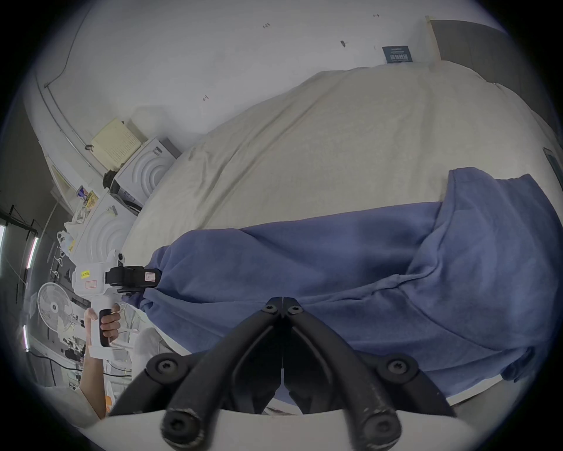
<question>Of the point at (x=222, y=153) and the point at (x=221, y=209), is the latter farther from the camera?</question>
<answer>no</answer>
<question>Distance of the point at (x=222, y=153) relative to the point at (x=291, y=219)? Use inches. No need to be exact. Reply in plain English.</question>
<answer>In the real scene, the point at (x=291, y=219) and the point at (x=222, y=153) are separated by 16 in, point to point.</answer>
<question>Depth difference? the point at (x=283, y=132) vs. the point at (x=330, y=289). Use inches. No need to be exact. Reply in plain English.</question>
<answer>Depth-wise, the point at (x=283, y=132) exceeds the point at (x=330, y=289) by 8 in.</answer>
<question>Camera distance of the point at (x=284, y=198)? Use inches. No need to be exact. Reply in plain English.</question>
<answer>Along the camera's viewing axis, the point at (x=284, y=198) is 9 in out.</answer>
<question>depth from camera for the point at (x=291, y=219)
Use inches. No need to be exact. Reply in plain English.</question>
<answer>The point at (x=291, y=219) appears at a camera distance of 8 in.</answer>
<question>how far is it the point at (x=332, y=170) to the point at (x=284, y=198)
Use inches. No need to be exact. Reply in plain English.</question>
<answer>The vector from the point at (x=332, y=170) to the point at (x=284, y=198) has a length of 3 in.</answer>
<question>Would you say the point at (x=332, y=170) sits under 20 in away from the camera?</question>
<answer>yes</answer>
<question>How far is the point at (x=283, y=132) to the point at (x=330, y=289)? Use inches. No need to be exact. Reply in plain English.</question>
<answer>The distance from the point at (x=283, y=132) to the point at (x=330, y=289) is 14 in.</answer>
